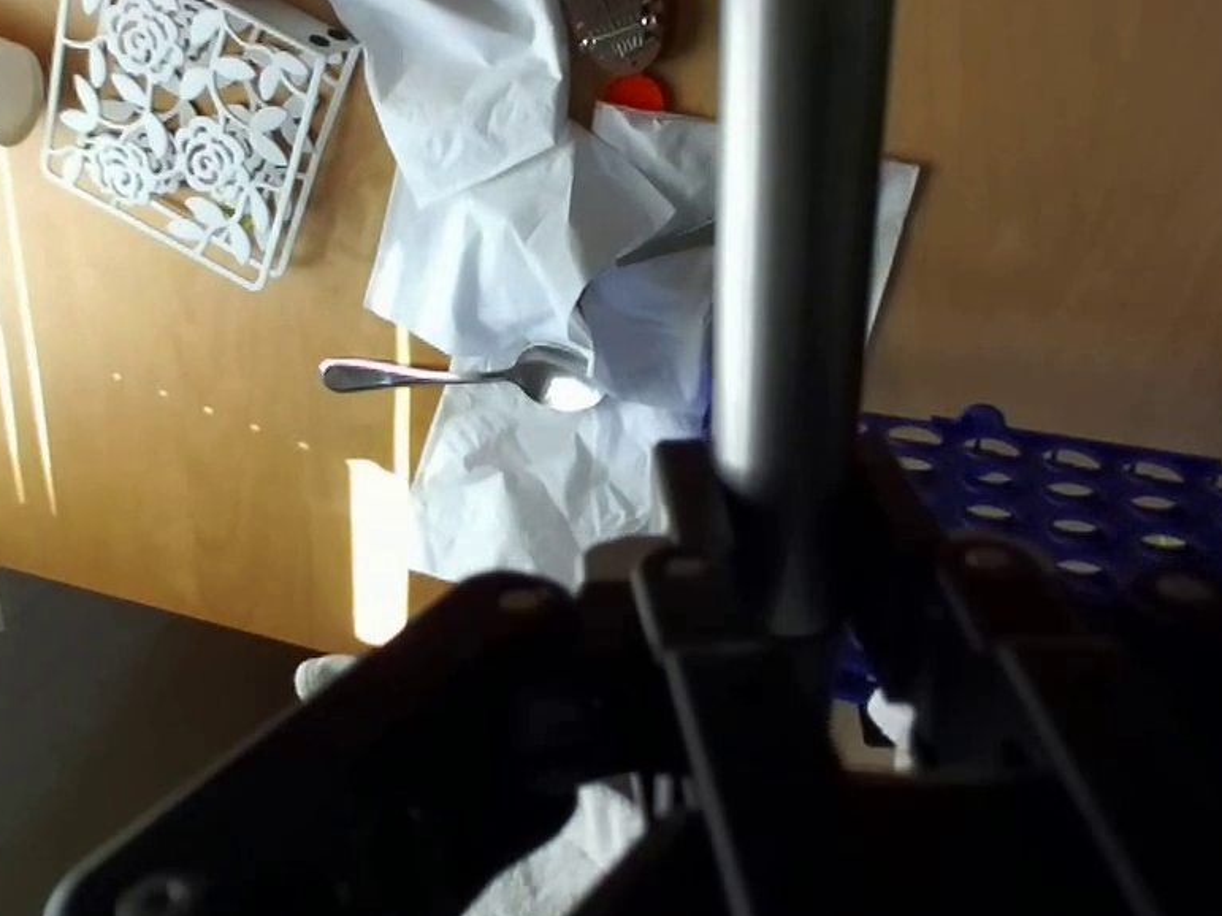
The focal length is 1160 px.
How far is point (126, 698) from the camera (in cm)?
122.6
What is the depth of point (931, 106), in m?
0.553
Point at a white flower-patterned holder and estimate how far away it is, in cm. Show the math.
Location: (203, 75)
Endpoints: (57, 39), (316, 170)
Span in pixels = sqrt((316 - 57)**2 + (170 - 39)**2) = 290 px
True span ~ 15.7 cm
Depth = focal length * true span / span in pixels = 1160 * 15.7 / 290 = 62.8 cm
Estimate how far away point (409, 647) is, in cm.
11.2
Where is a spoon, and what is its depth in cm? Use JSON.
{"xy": [549, 371], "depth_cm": 66.2}
